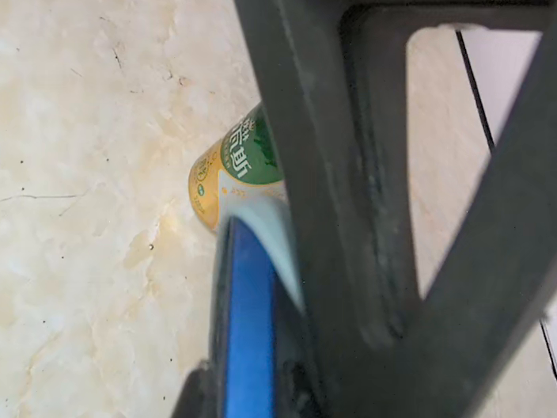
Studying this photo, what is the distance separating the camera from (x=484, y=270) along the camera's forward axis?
66mm

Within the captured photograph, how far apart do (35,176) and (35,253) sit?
0.05m

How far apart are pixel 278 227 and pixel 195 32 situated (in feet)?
1.37

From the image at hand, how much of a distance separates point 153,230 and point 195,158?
71 millimetres

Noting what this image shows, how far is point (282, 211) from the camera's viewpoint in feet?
0.32

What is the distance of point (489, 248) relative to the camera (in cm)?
6.5

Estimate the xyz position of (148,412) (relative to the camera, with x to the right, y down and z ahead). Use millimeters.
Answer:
(-80, 110, 348)

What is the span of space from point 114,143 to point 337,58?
337 millimetres

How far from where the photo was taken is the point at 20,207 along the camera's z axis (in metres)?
0.33

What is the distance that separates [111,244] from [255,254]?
294mm

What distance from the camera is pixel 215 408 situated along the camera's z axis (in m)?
0.09

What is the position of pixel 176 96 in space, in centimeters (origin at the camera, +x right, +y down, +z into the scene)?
(-8.7, -9.0, 43.7)

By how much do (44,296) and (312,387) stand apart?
0.28 metres

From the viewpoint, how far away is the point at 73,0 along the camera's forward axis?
40.3cm

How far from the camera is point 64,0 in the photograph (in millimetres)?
397

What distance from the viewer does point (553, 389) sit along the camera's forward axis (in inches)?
24.46

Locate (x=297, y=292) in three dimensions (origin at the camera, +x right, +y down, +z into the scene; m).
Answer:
(0.003, 0.011, 0.088)

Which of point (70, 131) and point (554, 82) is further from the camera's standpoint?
point (70, 131)

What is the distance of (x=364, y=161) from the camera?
83mm
